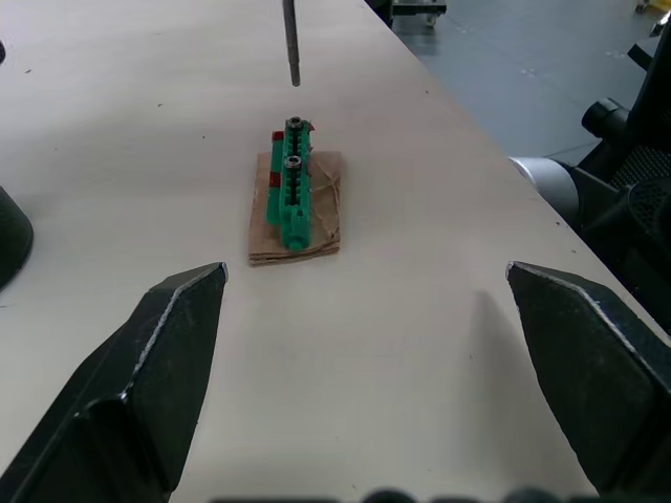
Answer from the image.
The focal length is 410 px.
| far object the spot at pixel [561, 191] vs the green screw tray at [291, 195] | The spot at pixel [561, 191]. |
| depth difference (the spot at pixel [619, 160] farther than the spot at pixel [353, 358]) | 37.9 cm. |
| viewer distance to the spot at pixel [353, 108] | 17.1 cm. |
